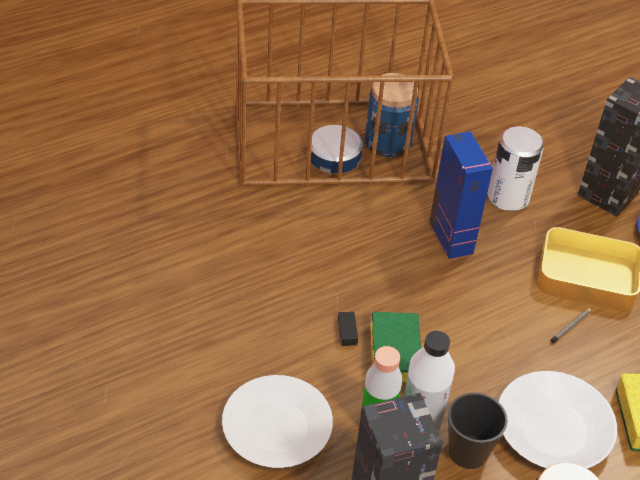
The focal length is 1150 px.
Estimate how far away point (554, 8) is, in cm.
214.2
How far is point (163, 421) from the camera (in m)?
1.466
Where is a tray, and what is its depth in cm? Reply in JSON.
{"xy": [590, 269], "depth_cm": 168.6}
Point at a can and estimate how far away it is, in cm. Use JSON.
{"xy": [330, 149], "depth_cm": 178.7}
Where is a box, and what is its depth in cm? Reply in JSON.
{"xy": [615, 152], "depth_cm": 169.9}
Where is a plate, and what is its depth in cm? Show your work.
Location: (277, 421)
Edge pixels: (222, 421), (332, 421)
Apparent span = 332 - 222 = 110 px
Actual span ≈ 14.0 cm
Distance = focal length × actual span / apparent span = 1150 × 14.0 / 110 = 146.4 cm
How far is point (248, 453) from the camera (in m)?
1.423
